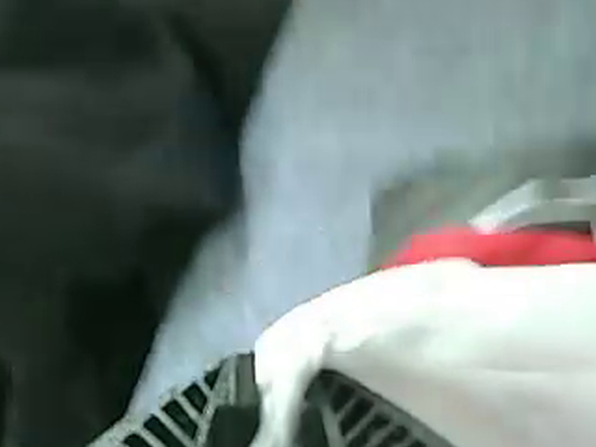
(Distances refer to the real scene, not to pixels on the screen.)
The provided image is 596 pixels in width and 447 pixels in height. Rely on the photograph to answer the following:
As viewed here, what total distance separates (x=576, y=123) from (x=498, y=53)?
0.07 m

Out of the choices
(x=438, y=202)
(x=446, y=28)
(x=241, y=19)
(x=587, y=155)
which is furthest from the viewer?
(x=241, y=19)

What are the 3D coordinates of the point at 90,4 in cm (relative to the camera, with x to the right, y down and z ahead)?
(-12.4, -13.0, 50.7)

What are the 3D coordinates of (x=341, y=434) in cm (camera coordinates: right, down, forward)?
(0.6, 2.9, 11.3)

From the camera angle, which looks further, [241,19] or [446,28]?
[241,19]

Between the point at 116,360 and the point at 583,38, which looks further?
the point at 116,360

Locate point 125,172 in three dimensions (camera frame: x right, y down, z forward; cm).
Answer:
(-9.7, -2.9, 47.6)

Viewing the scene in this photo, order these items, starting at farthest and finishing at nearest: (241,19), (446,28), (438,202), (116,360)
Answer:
(241,19)
(116,360)
(446,28)
(438,202)

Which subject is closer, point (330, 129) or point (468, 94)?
point (468, 94)

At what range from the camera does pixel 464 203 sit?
1.380ft

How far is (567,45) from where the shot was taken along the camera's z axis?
430mm

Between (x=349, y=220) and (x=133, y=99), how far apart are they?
0.14 m

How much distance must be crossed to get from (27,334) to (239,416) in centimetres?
44.9

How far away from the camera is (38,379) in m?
0.57

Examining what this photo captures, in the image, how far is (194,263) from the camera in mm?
520

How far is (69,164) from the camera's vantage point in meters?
0.47

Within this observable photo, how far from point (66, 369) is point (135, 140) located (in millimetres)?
175

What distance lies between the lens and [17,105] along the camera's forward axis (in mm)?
477

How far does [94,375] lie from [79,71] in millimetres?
205

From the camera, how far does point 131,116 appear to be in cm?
48.1

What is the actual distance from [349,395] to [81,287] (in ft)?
1.36

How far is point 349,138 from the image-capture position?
49.3cm

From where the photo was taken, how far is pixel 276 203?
502 mm
